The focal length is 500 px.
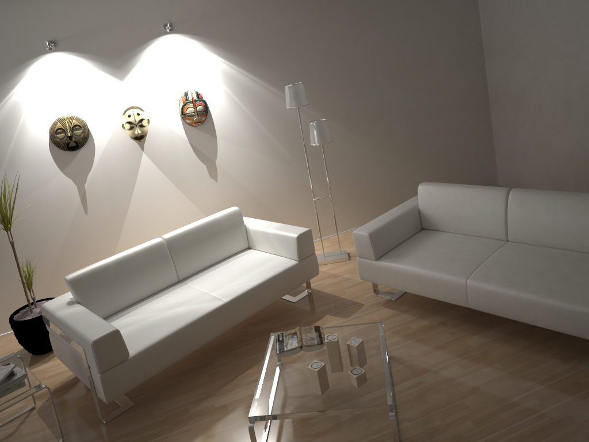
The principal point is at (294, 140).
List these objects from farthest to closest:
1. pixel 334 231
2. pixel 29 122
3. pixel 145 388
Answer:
1. pixel 334 231
2. pixel 29 122
3. pixel 145 388

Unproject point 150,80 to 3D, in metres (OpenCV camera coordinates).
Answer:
(-1.29, -0.54, 4.54)

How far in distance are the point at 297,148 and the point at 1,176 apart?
263cm

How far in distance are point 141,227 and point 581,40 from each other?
14.1ft

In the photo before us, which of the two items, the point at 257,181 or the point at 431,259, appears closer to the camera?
the point at 431,259

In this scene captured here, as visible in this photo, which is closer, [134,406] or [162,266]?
[134,406]

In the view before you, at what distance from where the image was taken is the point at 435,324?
3368mm

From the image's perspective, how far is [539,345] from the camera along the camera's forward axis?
2.97 meters

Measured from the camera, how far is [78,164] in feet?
14.5

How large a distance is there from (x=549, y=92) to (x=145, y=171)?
12.9 ft

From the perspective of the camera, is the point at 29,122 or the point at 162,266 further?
the point at 29,122

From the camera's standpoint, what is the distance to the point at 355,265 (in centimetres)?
448

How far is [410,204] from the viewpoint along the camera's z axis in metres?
4.06

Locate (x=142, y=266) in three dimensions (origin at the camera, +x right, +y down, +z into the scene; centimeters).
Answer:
(-110, 91, 365)

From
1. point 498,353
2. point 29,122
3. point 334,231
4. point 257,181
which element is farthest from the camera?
point 334,231

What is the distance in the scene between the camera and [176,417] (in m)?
2.91

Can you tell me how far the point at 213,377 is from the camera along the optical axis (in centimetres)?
322

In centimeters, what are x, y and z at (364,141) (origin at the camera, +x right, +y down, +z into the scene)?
(73, 1, 529)

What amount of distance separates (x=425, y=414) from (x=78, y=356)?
201cm

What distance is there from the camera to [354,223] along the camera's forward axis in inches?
210

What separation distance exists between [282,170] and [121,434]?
272 centimetres

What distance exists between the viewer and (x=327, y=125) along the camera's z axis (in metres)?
4.45

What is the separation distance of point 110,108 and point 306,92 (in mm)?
1844
